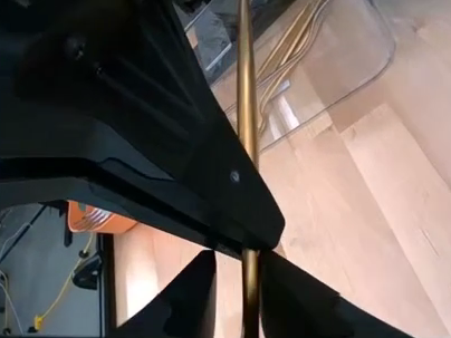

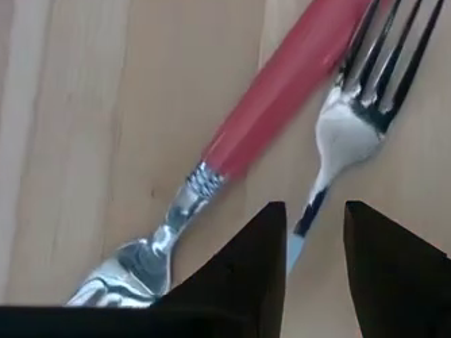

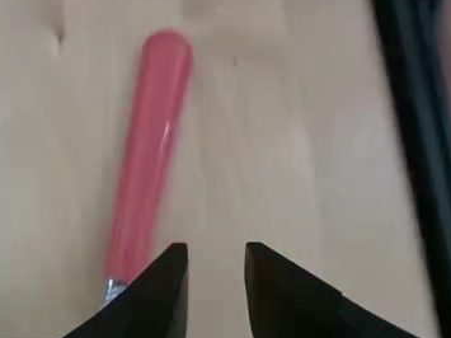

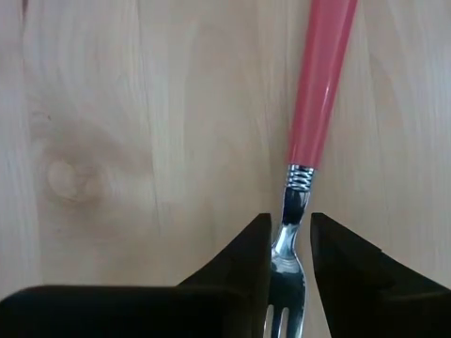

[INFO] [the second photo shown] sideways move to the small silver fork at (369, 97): 0.019 m to the right
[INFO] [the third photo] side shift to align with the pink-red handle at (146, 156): 0.021 m to the left
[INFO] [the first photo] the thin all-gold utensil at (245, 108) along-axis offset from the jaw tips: 0.022 m
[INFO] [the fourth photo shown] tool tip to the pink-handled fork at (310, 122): 0.040 m
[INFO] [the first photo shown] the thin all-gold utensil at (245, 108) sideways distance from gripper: 0.004 m to the right
